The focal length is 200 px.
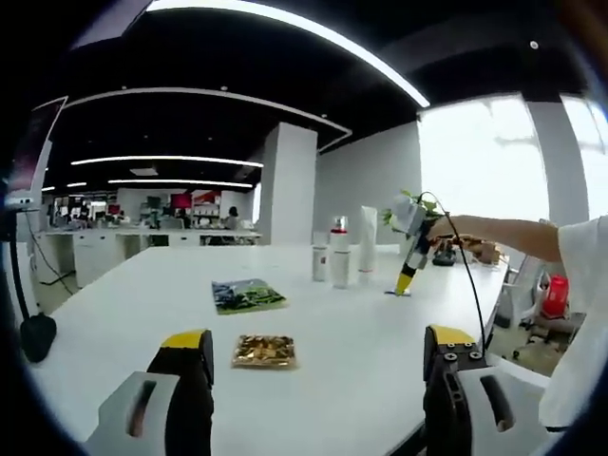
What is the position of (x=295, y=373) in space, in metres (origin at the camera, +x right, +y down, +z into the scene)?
(-0.017, 0.127, 0.160)

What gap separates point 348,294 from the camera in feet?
1.34

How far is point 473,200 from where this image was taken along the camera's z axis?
1.73 meters

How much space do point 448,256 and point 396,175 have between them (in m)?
2.17

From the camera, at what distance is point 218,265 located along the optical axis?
59.1 cm

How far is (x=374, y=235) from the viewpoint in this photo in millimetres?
484

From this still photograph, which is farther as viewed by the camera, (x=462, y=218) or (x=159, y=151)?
(x=159, y=151)

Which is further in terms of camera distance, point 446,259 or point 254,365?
point 446,259

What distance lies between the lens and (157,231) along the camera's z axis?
79.72 inches

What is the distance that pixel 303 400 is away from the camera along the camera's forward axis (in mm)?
125

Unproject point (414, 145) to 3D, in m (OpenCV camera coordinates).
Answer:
(1.388, -1.295, 2.309)

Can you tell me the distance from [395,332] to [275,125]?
369.1 centimetres

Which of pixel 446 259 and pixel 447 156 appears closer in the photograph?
pixel 446 259

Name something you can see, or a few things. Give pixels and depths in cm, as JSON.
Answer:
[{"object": "long white table", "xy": [313, 313], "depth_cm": 30.5}]

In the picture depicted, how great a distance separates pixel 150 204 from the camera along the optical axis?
3.54 meters

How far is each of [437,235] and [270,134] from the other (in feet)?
11.46

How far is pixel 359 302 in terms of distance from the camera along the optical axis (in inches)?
14.07

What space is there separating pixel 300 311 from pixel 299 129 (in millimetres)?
3301
